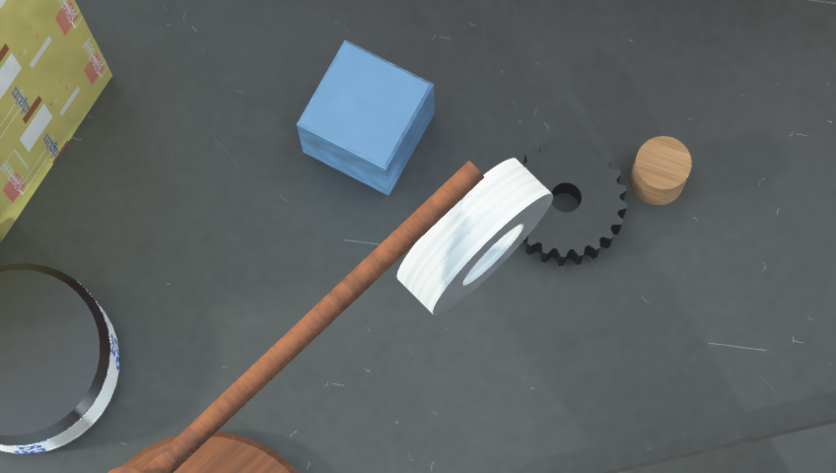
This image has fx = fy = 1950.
what's the real distance the block at pixel [366, 117] to the spot at pixel [97, 366]
=> 16.8 centimetres
The block at pixel [366, 117] is how far from the camera?
=> 90.0 centimetres
What's the depth to the spot at pixel [600, 176]?
=> 92.1 centimetres
